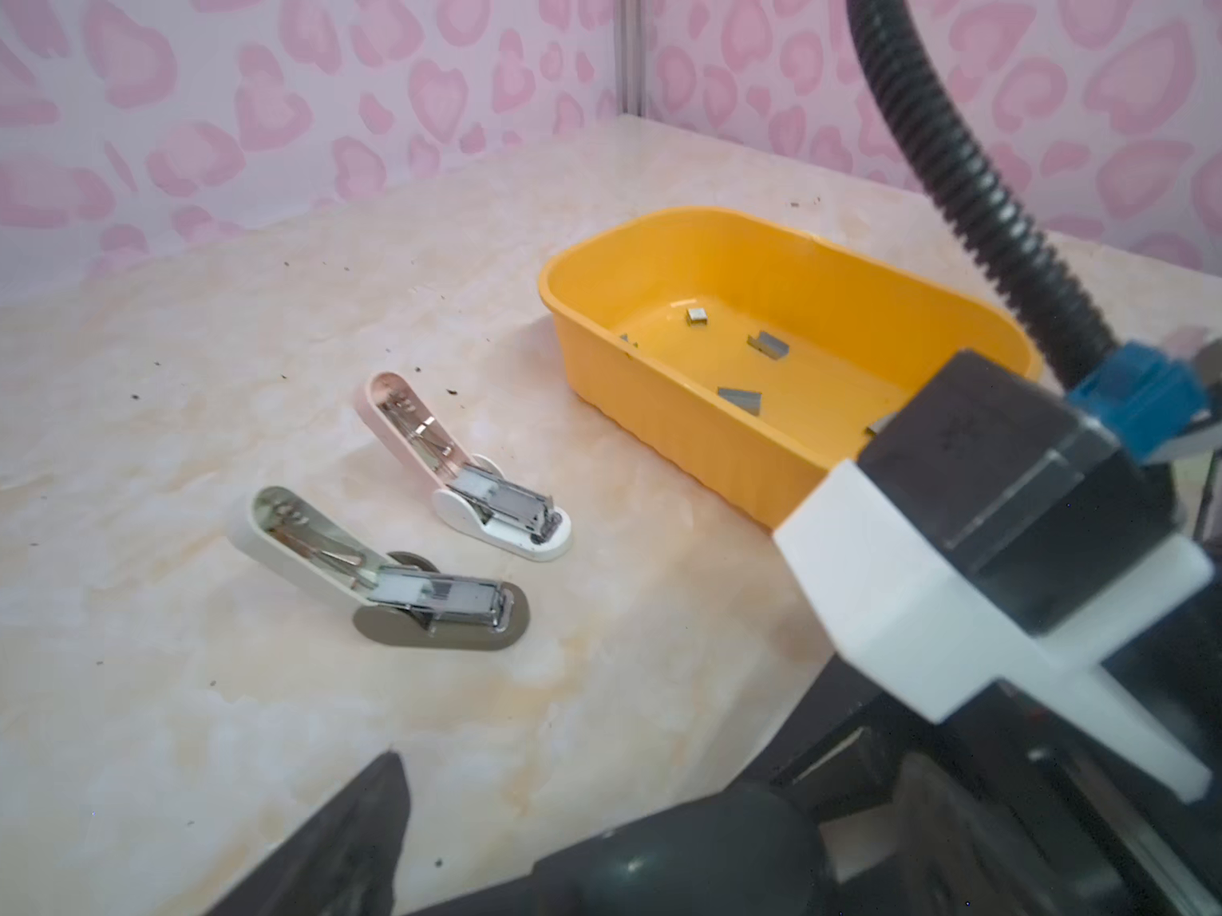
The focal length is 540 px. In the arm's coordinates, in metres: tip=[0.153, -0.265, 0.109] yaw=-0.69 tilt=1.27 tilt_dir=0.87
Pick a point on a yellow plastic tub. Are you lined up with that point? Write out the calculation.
Yellow plastic tub: pixel (871, 327)
Going straight down, the gripper lands at: (640, 841)
Gap right in the image: about 0.144 m
Gap up in the image: about 0.263 m
Image right, in the arm's axes = (cos(yaw), sin(yaw)) = (cos(-0.69), sin(-0.69)) = (0.771, -0.637)
Image up, in the arm's axes = (-sin(yaw), cos(yaw)) = (0.637, 0.771)
Move = gap right * image right + gap up * image up = 0.144 * (0.771, -0.637) + 0.263 * (0.637, 0.771) = (0.279, 0.111) m
New position = tip + move = (0.153, -0.265) + (0.279, 0.111) = (0.432, -0.154) m
Length of the move = sqrt(0.279^2 + 0.111^2) = 0.300 m
Lined up (within 0.02 m)? 0.300 >= 0.02, so no
